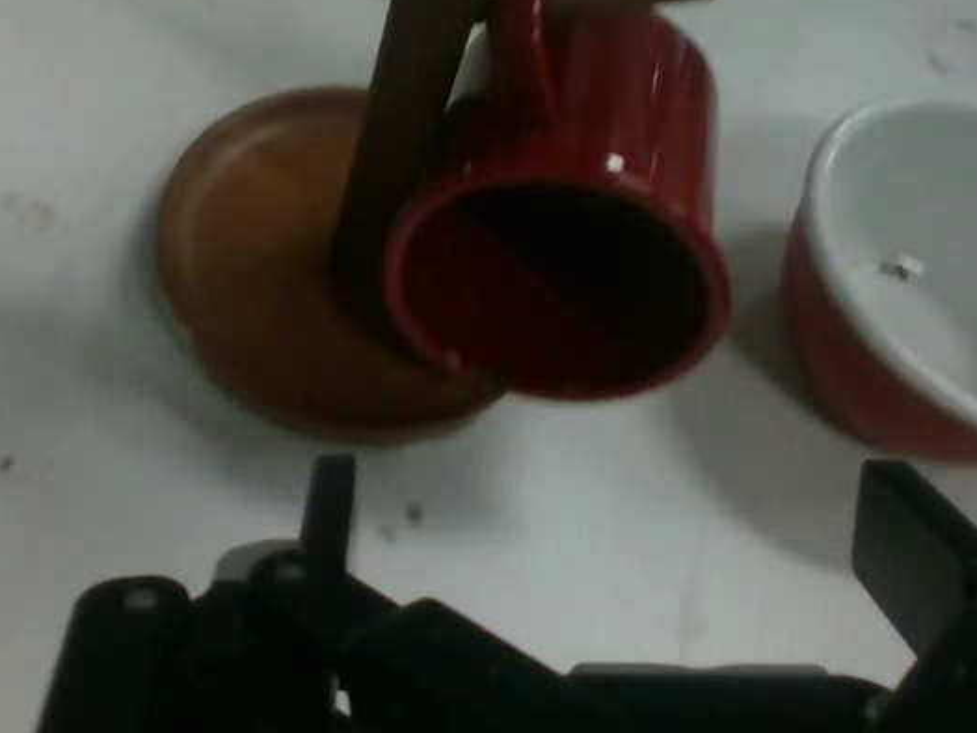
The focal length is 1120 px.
**Question:** What's the overall length of the red mug at (557, 266)?
**Answer:** About 0.124 metres, I think.

**Question:** Find the true width of the red mug at (557, 266).
**Answer:** I'd put it at 0.087 metres.

**Question:** Tell me the distance from the camera to the red mug at (557, 266).
**Answer:** Somewhere near 0.391 metres.

